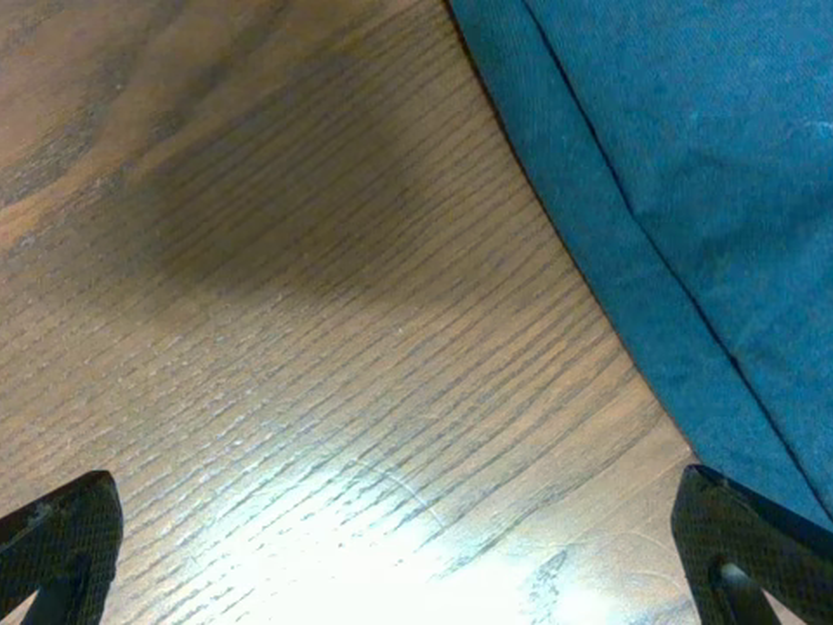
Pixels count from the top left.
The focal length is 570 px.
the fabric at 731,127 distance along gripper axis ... 119 mm
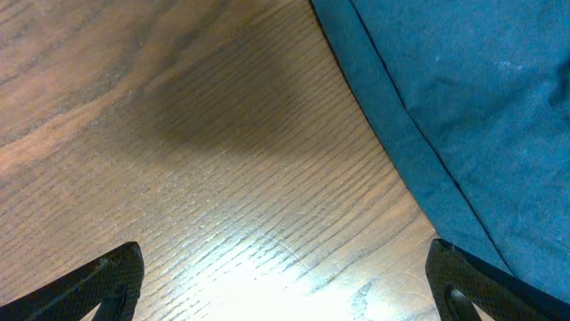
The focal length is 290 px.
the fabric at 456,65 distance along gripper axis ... 118 mm
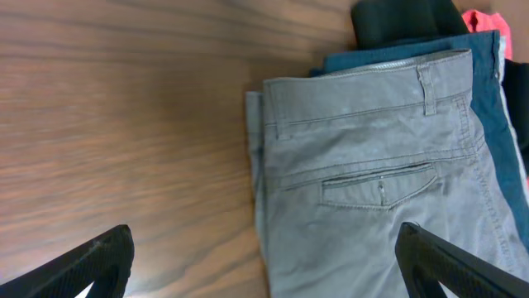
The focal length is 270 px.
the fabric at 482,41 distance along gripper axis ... 212 mm
